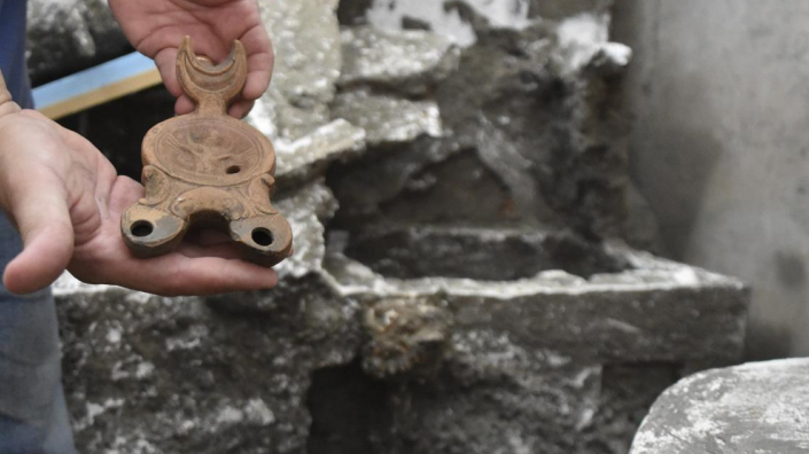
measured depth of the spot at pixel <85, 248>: 0.75 meters.
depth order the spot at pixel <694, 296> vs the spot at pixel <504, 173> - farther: The spot at pixel <504, 173>.
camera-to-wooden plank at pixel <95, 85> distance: 1.26 meters.
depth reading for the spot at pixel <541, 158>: 1.59 meters.
